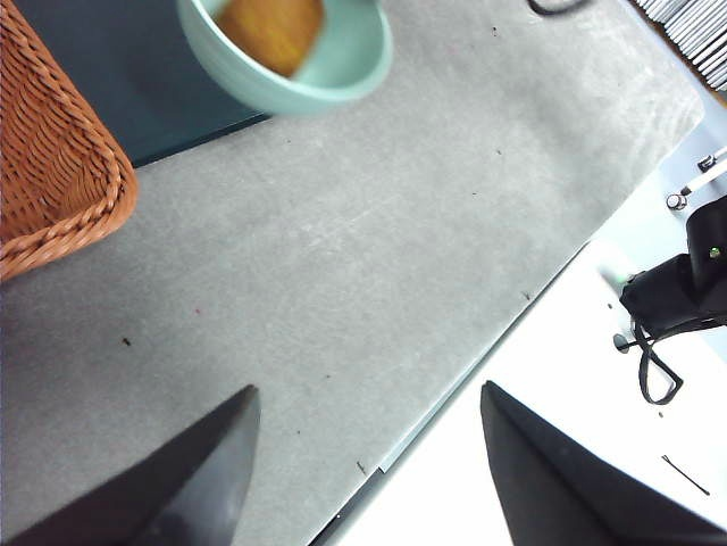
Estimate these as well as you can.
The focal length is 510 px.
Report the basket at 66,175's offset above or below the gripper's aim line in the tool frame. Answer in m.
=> 0.022 m up.
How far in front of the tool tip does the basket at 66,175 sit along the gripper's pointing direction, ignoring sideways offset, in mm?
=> 179 mm.
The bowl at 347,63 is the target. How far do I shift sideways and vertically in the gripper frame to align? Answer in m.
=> 0.020 m to the left, 0.083 m up.
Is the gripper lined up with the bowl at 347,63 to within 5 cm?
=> No.
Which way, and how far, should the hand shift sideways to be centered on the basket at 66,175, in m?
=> 0.168 m to the left.
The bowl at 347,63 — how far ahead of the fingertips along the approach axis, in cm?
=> 31.7 cm.
